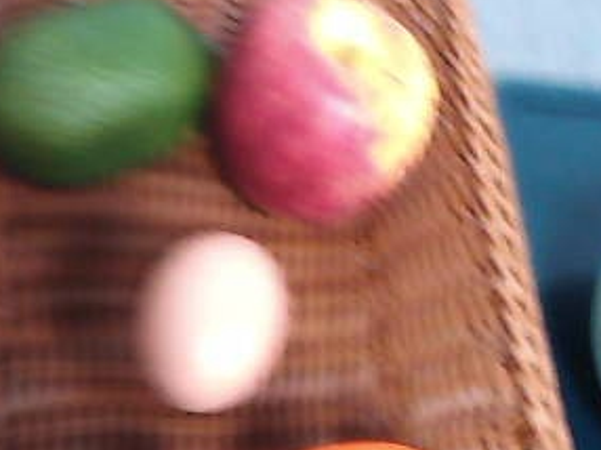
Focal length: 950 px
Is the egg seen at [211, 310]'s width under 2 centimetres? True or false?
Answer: false
